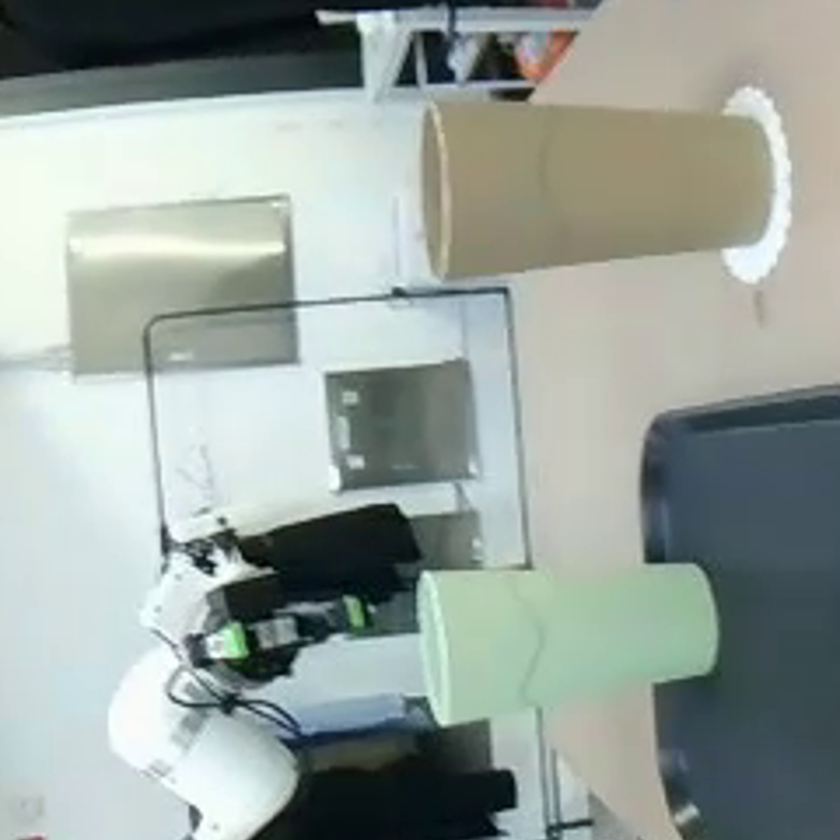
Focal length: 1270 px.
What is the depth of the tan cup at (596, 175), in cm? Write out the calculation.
Actual size ~ 7.0 cm
Edge pixels: (596, 110), (596, 260)
Size in the image = 260 - 110 = 150 px
Distance = focal length * actual size / size in the image = 1270 * 7.0 / 150 = 59.3 cm
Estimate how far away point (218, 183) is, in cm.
418.7
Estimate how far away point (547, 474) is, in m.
1.093
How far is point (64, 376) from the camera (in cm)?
411.5
